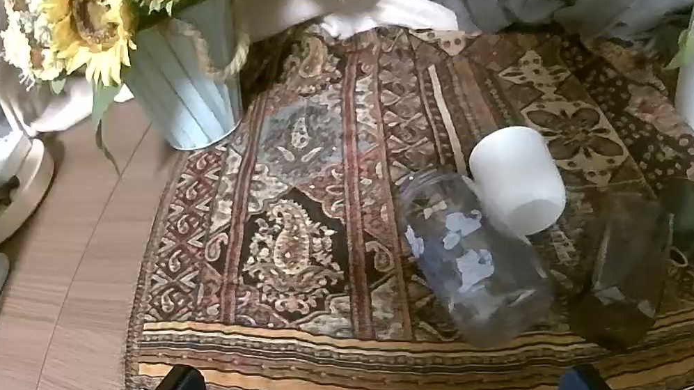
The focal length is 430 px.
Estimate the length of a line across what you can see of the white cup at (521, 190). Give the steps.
True size ≈ 8.4 cm
Endpoints: (494, 131), (540, 230)
Apparent size = √((540 - 494)² + (230 - 131)²) = 109 px
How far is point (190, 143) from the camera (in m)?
0.42
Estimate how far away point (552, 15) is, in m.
0.46
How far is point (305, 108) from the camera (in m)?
0.46
